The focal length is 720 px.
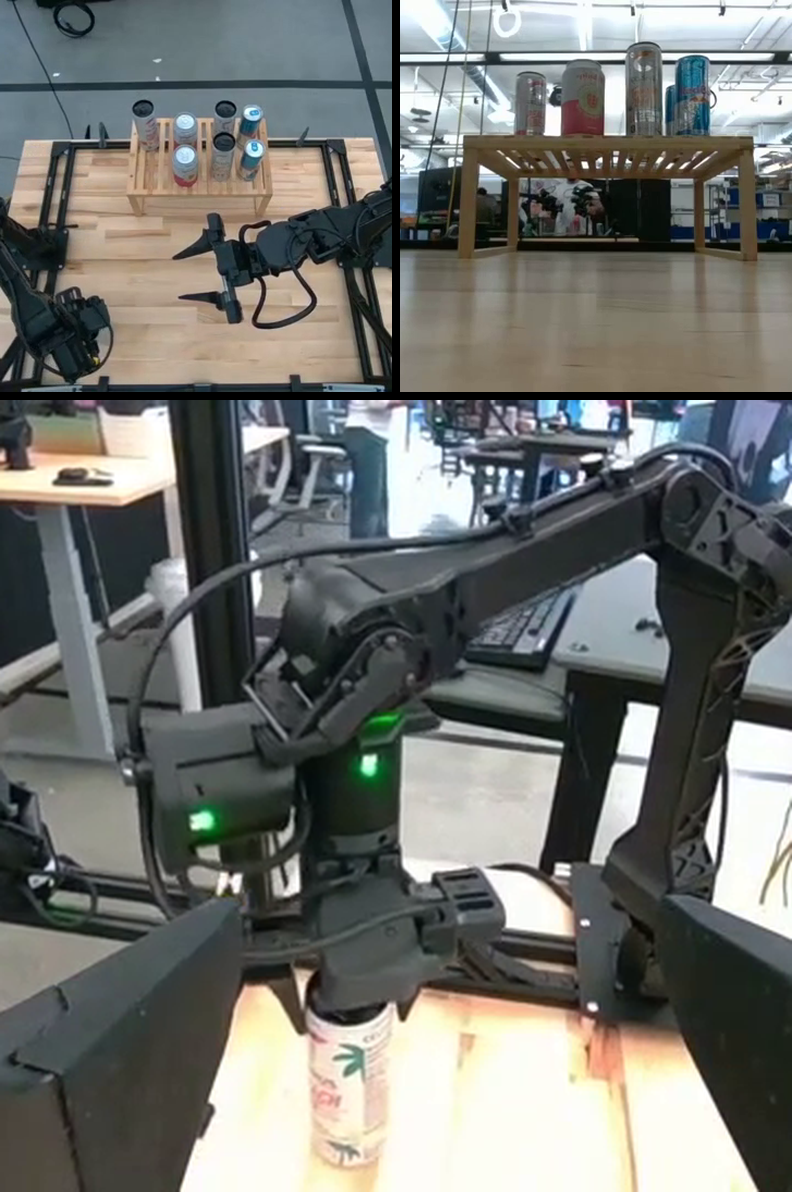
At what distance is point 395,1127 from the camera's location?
534 mm

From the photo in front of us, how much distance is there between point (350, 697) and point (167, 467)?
227.4 cm

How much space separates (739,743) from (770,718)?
85.66 inches

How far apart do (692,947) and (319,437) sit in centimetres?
509.6

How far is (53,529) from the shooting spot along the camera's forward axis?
83.95 inches

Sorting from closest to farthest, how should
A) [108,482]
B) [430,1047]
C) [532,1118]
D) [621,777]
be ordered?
[532,1118], [430,1047], [108,482], [621,777]

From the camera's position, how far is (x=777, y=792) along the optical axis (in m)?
2.575

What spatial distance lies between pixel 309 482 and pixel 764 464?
415.5cm

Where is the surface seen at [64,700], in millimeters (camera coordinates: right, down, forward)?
(-1403, -405, 2987)

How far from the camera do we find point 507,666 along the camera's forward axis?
1111mm

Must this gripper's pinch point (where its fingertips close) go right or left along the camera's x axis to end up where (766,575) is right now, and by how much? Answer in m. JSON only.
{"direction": "right", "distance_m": 0.204}

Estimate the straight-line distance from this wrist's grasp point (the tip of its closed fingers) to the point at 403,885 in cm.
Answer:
28.6

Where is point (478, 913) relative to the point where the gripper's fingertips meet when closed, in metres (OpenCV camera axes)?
(0.038, 0.049, 0.301)

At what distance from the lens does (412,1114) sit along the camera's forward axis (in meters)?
0.543

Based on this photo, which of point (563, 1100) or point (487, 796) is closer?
point (563, 1100)

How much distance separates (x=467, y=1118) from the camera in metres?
0.542

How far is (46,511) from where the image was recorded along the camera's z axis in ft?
6.914

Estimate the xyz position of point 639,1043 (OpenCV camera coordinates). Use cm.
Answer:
(20.8, 21.3, 60.7)

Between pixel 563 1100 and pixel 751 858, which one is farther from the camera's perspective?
pixel 751 858

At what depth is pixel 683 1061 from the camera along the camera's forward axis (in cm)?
59.4

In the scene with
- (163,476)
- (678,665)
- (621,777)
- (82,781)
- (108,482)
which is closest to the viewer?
(678,665)

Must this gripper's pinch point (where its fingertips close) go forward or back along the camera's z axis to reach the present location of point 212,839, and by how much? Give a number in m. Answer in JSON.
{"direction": "forward", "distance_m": 0.225}

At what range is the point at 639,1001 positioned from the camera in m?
0.621

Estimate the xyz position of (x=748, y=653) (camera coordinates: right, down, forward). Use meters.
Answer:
(0.224, -0.090, 0.452)

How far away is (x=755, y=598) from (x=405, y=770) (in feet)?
7.271

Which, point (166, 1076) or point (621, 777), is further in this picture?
point (621, 777)

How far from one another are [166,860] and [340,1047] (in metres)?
0.177
